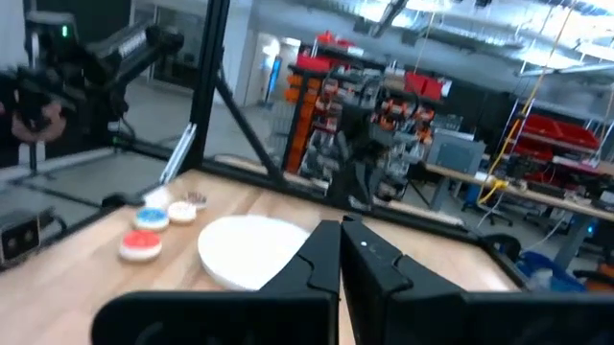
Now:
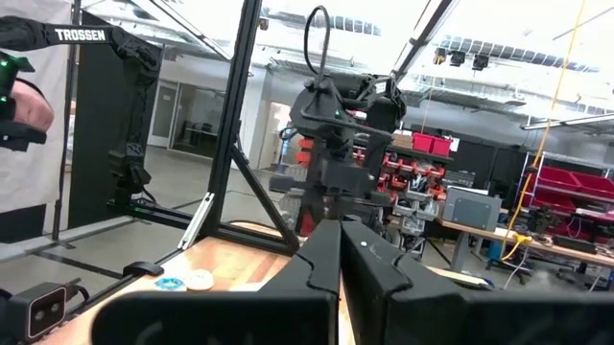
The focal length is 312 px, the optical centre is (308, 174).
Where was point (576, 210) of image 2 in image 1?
[553, 158]
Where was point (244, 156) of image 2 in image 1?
[228, 88]
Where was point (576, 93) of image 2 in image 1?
[576, 39]
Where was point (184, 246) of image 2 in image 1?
[167, 178]
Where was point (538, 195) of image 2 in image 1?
[520, 142]
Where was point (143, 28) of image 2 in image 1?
out of view
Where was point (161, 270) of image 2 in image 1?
[142, 202]
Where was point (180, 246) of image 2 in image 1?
[162, 178]
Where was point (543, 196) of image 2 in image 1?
[525, 144]
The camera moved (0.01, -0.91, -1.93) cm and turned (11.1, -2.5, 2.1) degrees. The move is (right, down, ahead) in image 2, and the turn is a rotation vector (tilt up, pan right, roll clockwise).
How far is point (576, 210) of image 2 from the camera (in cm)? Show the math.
Same point in image 1: (553, 158)
Lens distortion: small
Without the rotation = (553, 158) rotated by (-11.1, 2.5, -2.1) degrees = (578, 210)
Disparity in x = 578 - 576 = 2 px, too small to triangulate
Depth ≈ 325.0 cm
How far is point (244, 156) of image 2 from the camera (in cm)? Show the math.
Same point in image 1: (228, 88)
Lens distortion: small
Without the rotation = (228, 88) rotated by (-11.1, 2.5, -2.1) degrees = (243, 154)
Disparity in y = 154 - 156 = -2 px, too small to triangulate
Depth ≈ 73.8 cm
